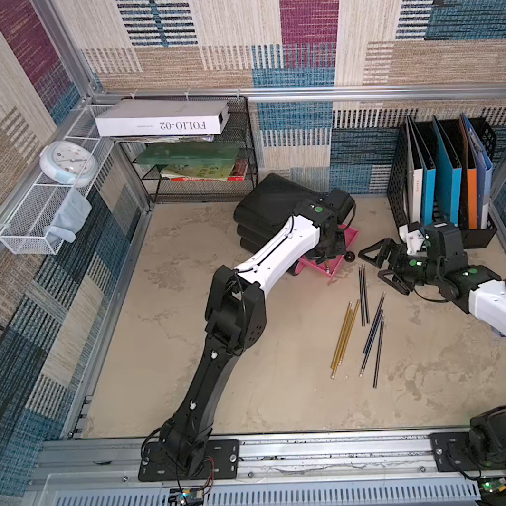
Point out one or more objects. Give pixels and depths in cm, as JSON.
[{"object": "white folio box", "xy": [159, 121], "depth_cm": 79.8}, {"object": "green book", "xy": [223, 154], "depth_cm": 101.7}, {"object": "white round clock", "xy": [77, 163], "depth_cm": 77.4}, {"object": "black plastic file organizer", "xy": [436, 174], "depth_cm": 87.2}, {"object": "black mesh shelf rack", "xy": [221, 168], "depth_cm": 103.8}]
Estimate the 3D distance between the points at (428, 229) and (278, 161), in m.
0.614
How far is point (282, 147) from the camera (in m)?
1.120
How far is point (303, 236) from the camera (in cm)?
66.5
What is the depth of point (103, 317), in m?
1.011
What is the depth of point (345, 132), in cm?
108.3
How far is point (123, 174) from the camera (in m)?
1.131
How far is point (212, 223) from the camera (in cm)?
116.3
